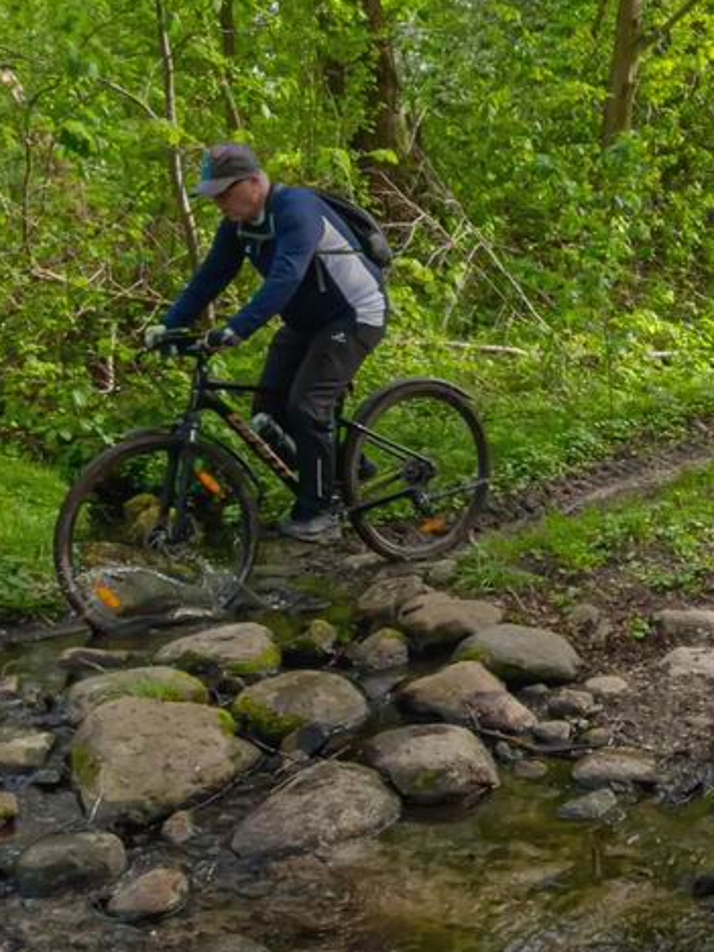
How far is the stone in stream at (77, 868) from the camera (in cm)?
359.2
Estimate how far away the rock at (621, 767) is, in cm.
420.7
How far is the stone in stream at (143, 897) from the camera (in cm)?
344.1
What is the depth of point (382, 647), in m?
5.422
